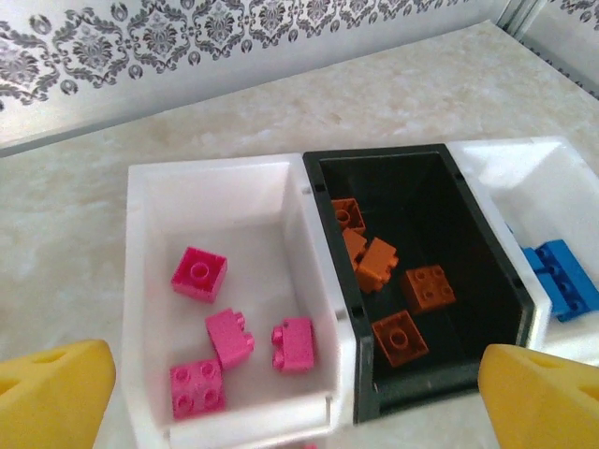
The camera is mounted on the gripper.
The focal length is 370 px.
[request] How far into the scene is the pink lego @ (x=198, y=276), counting from the camera? Answer in a sentence.
[reply] The estimated depth of the pink lego @ (x=198, y=276) from the camera is 27.2cm.
[request] Set the gripper width for the pink lego @ (x=198, y=276): how wide is it? Tell me briefly.
[reply] The pink lego @ (x=198, y=276) has a width of 3.4cm.
[request] Distance from the pink lego @ (x=198, y=276) to the blue lego @ (x=577, y=289)? Answer in a sentence.
[reply] The real-world distance between the blue lego @ (x=577, y=289) and the pink lego @ (x=198, y=276) is approximately 29.9cm.
[request] Which lies at the greater depth: the pink brick @ (x=292, y=337) or the blue lego @ (x=577, y=289)? Answer in a sentence.
[reply] Out of the pink brick @ (x=292, y=337) and the blue lego @ (x=577, y=289), the one further from the camera is the blue lego.
